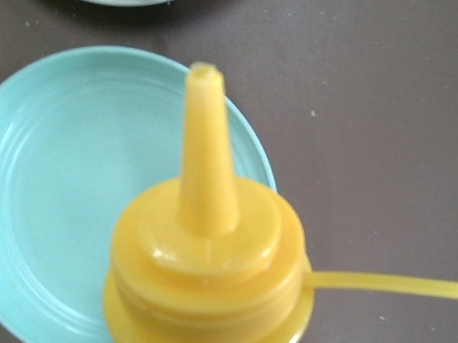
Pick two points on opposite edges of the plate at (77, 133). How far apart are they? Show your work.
Actual size ≈ 18.6 cm
Opposite edges: (20, 339), (97, 47)
Apparent size = sqrt((97 - 20)^2 + (339 - 47)^2) = 302 px
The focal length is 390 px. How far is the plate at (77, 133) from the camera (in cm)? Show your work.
Distance from the camera = focal length * actual size / apparent size = 390 * 18.6 / 302 = 24.0 cm
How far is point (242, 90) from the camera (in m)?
0.247
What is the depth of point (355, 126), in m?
0.251
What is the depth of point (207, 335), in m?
0.095
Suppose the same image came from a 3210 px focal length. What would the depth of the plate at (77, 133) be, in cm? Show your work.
Distance from the camera = focal length * actual size / apparent size = 3210 * 18.6 / 302 = 197.7 cm
